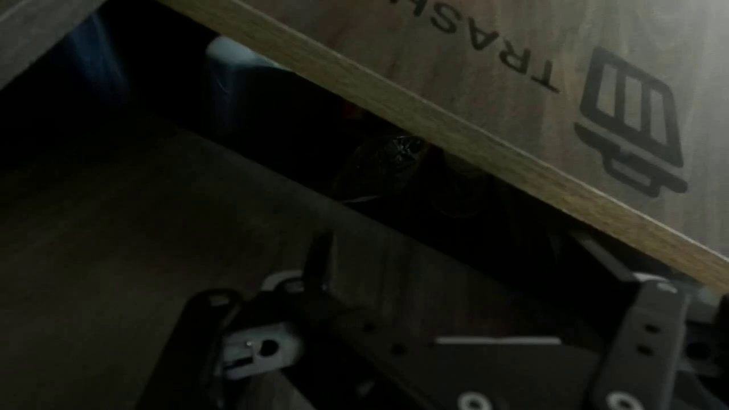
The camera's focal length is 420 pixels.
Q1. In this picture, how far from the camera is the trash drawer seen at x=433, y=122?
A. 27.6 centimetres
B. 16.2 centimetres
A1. B

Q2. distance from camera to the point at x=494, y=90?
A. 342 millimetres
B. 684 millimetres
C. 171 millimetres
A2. C

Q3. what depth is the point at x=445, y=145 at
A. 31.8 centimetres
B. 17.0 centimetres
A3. B

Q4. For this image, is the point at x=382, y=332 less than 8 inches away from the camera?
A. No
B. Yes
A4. B

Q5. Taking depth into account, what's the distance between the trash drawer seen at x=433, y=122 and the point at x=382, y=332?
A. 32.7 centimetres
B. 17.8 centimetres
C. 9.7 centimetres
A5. C

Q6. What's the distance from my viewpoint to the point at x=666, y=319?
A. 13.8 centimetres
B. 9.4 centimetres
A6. B

